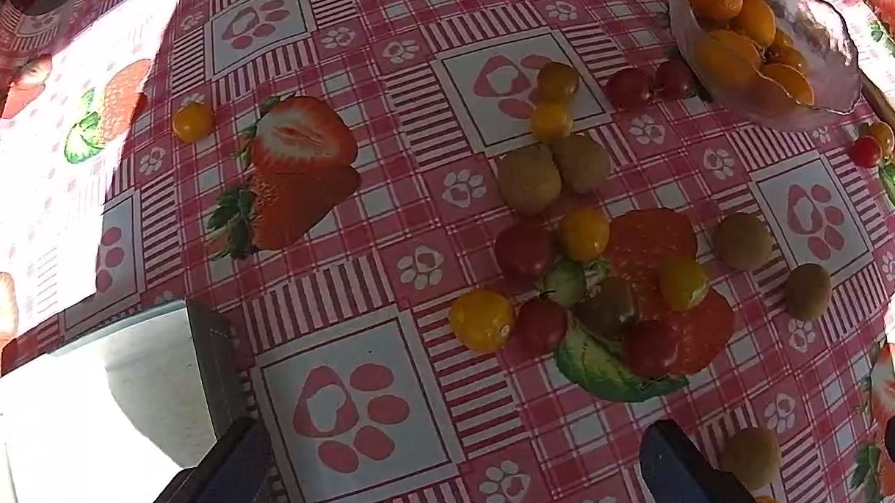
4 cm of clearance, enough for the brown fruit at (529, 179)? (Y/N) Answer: Y
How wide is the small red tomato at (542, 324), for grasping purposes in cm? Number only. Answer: 1.9
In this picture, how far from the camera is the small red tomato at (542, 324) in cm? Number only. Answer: 16.8
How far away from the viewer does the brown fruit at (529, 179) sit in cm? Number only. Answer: 17.6
